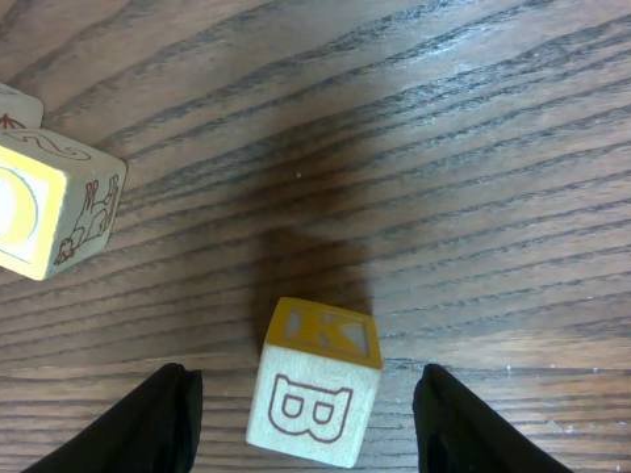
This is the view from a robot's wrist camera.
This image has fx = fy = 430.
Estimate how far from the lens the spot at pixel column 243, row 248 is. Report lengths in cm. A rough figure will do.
13 centimetres

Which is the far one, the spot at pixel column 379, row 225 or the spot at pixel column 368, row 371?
the spot at pixel column 379, row 225

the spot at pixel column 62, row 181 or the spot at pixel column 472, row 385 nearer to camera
the spot at pixel column 62, row 181

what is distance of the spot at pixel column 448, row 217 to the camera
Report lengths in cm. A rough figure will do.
12 centimetres

